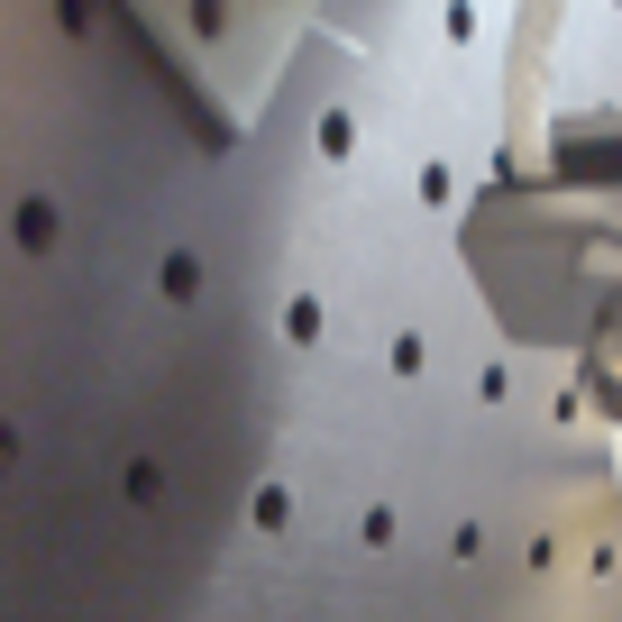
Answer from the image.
(1) Quick one: depth of point x=13, y=123?
Solution: 12.9 centimetres
(2) distance camera point x=443, y=233
Solution: 18.0 centimetres
(3) I'd like the distance from the camera to point x=123, y=251.
Solution: 14.1 centimetres
(4) please estimate depth for point x=498, y=86
Solution: 18.6 centimetres
(5) I want to know how far point x=260, y=288 is from the camera.
Solution: 15.6 centimetres
